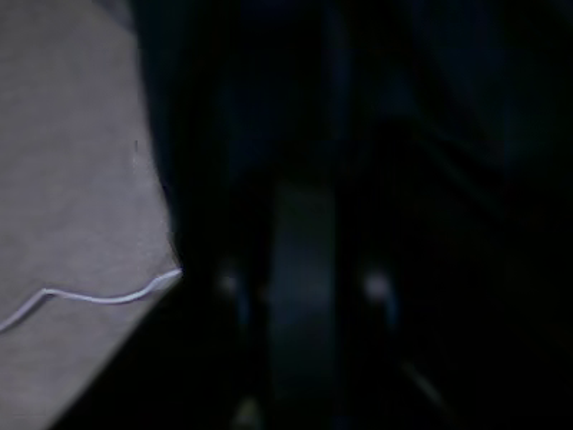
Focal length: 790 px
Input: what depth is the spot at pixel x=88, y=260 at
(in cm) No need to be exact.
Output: ~111 cm
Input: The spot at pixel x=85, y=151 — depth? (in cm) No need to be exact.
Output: ~111 cm
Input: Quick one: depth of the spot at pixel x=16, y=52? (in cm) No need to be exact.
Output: ~115 cm
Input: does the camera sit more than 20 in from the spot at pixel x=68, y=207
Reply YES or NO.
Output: YES
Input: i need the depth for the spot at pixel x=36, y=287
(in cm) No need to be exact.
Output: ~114 cm
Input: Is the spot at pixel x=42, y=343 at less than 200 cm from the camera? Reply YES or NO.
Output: YES
